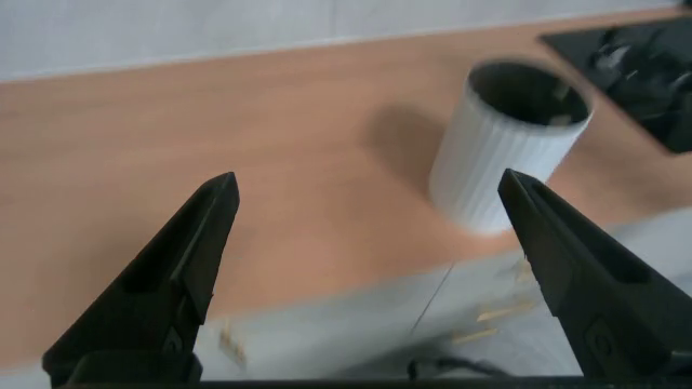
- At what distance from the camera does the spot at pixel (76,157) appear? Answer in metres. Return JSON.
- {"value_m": 0.579}
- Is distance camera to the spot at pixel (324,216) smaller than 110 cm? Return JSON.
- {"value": true}
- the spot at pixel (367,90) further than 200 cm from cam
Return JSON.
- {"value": false}
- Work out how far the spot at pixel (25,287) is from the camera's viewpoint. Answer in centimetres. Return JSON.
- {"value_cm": 44.5}
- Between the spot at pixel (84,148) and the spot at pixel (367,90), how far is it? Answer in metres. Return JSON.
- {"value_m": 0.527}
